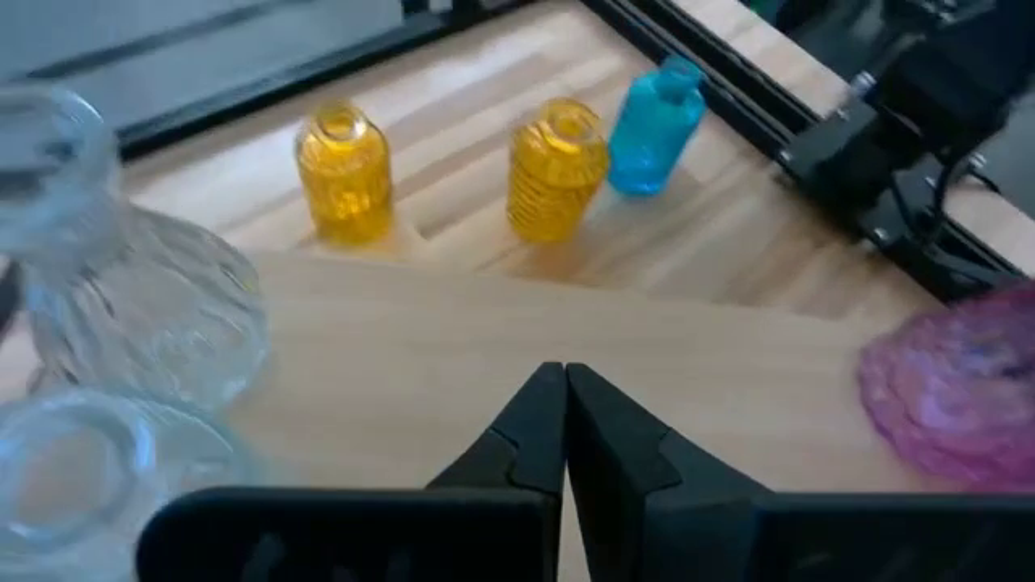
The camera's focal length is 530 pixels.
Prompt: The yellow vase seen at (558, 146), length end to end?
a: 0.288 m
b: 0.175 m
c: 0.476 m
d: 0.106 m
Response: d

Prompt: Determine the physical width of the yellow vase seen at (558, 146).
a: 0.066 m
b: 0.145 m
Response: a

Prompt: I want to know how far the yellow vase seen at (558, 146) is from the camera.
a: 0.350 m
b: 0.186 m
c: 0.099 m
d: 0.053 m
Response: a

